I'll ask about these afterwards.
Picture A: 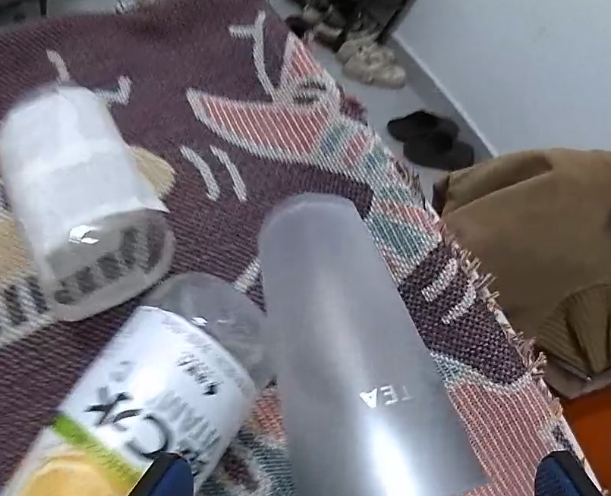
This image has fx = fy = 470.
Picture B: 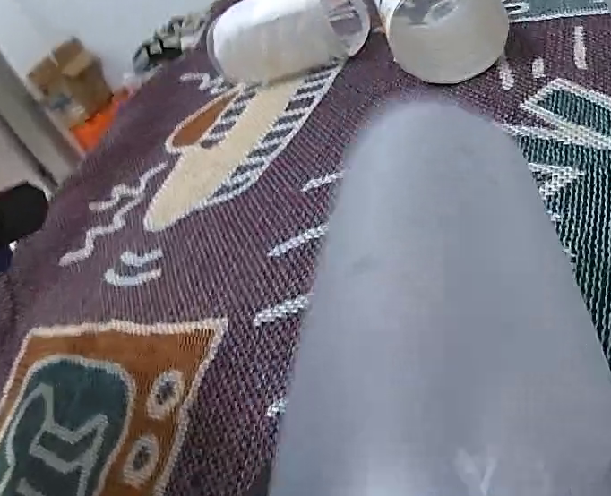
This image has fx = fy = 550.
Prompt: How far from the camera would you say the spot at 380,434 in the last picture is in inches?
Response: Estimated at 3.4 in.

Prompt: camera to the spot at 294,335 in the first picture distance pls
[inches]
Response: 7.6 in.

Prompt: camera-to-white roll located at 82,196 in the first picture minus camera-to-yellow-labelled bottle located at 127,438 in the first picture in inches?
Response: Roughly 1.3 in farther from the camera.

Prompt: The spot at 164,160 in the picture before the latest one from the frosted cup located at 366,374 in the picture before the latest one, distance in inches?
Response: Approximately 7.0 in.

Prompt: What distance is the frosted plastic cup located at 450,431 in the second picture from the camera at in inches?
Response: It's about 3.2 in away.

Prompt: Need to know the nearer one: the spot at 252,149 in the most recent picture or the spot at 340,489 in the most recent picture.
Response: The spot at 340,489 in the most recent picture is the nearer one.

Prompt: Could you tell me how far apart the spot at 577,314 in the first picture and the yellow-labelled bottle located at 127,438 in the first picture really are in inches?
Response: Roughly 16.7 in.

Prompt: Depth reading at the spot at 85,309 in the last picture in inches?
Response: It's 12.4 in away.

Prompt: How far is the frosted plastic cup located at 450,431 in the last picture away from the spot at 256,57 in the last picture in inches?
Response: Roughly 13.5 in in a straight line.

